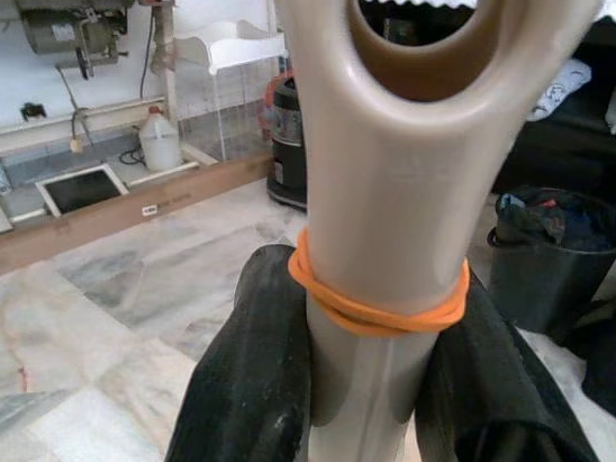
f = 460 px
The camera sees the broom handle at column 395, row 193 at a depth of 7 centimeters.
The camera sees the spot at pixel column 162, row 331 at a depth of 114 centimeters.
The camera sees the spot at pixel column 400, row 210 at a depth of 7 centimeters.
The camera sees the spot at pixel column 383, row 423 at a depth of 8 centimeters.
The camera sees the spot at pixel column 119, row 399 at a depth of 98 centimeters.
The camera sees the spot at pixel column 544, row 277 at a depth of 98 centimeters.
